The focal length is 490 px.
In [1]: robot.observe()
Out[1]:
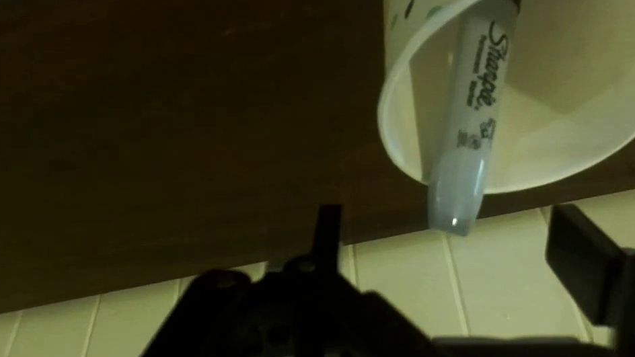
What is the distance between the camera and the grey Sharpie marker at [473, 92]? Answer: roughly 164 mm
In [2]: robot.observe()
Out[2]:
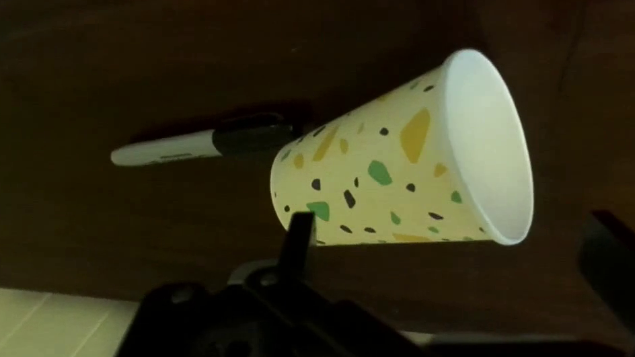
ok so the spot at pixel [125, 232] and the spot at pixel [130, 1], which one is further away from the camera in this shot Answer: the spot at pixel [125, 232]
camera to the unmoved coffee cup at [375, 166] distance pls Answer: roughly 204 mm
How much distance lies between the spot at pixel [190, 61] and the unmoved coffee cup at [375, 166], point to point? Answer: roughly 145 mm
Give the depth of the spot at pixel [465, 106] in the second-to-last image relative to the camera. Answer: roughly 164 mm
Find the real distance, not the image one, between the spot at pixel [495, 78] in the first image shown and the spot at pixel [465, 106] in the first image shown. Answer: roughly 14 mm
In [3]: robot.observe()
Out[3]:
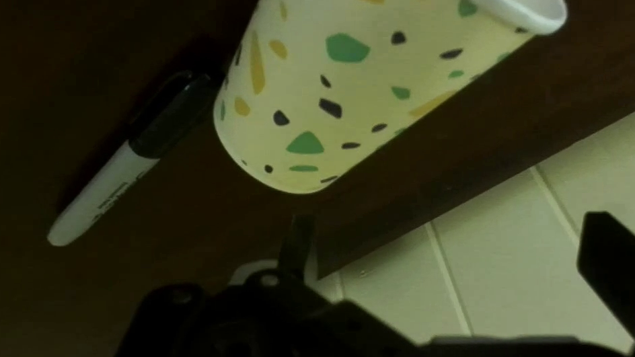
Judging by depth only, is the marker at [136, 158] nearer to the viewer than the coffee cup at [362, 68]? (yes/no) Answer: no
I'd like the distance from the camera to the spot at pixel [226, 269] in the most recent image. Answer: roughly 339 mm
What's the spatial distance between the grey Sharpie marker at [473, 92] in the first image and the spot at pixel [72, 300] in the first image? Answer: roughly 461 mm
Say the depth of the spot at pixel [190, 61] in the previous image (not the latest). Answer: roughly 291 mm
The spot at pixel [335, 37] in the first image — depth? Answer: roughly 253 mm
